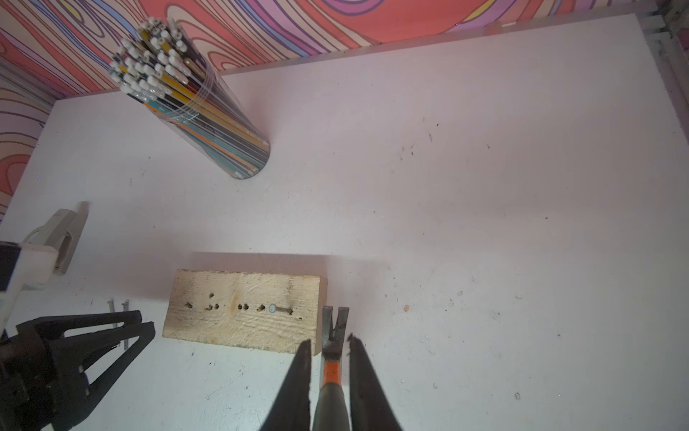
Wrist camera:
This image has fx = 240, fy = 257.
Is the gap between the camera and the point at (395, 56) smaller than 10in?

No.

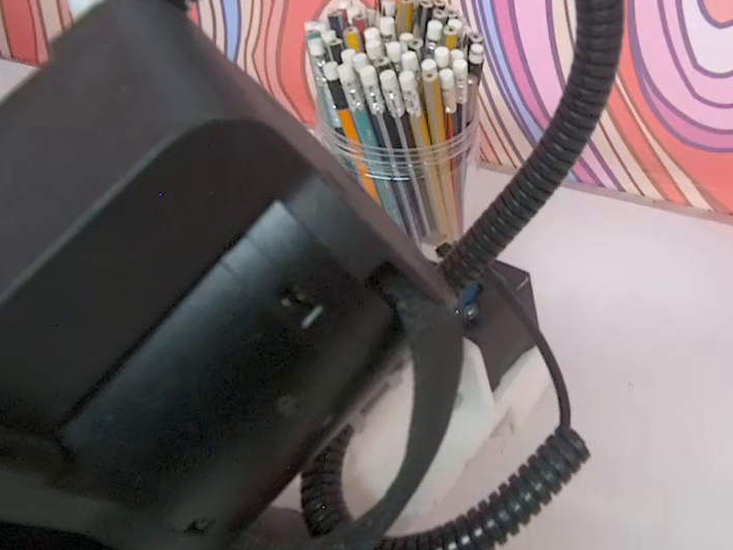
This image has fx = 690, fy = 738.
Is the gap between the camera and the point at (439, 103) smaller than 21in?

Yes.

